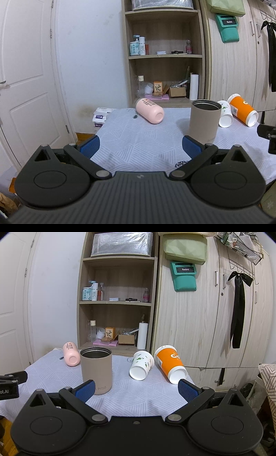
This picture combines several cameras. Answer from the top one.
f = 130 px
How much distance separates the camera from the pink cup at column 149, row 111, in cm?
approximately 39.9cm

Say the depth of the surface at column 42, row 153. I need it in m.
approximately 0.072m

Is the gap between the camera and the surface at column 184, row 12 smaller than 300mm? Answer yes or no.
no

